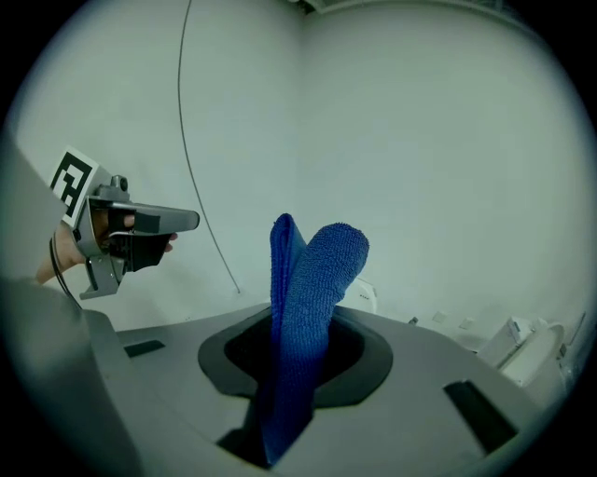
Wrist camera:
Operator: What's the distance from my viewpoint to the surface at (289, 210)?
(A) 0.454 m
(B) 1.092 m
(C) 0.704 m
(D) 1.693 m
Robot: B
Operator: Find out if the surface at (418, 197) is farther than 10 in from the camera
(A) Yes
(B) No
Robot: A
